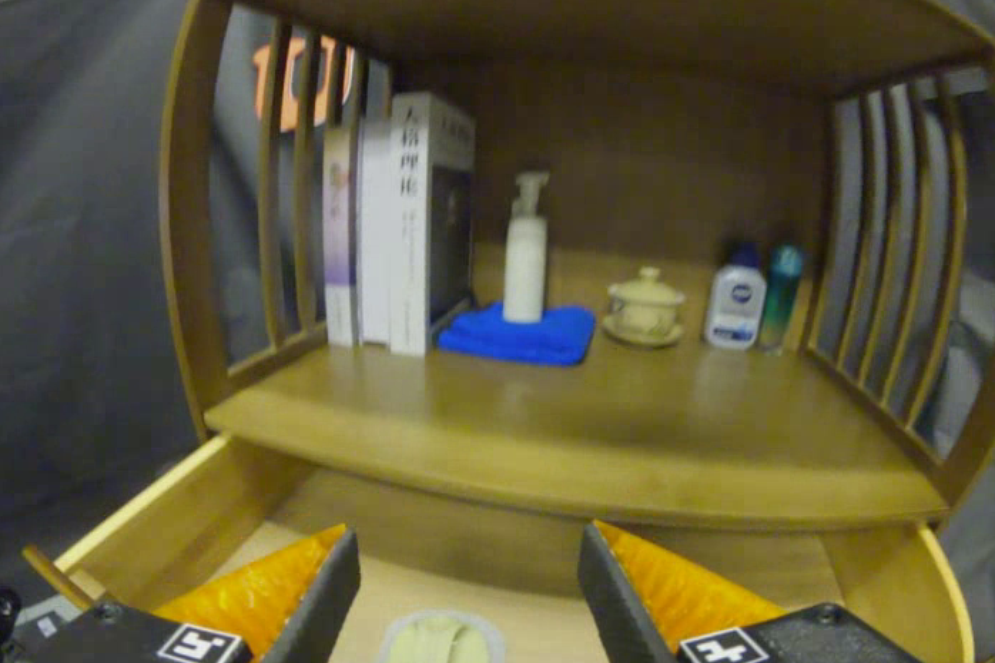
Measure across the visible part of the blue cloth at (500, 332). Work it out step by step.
Physical span ≈ 13.9 cm
Edge pixels: (445, 330), (591, 337)
Span in the image = √((591 − 445)² + (337 − 330)²) = 146 px
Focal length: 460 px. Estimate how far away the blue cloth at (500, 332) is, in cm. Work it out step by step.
Distance from the camera = focal length × physical span ÷ span in the image = 460 × 13.9 ÷ 146 = 43.8 cm
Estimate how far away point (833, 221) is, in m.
0.38
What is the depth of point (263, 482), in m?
0.33
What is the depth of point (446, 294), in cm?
46.7
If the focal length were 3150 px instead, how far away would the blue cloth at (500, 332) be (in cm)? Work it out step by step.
Distance from the camera = focal length × physical span ÷ span in the image = 3150 × 13.9 ÷ 146 = 299.9 cm
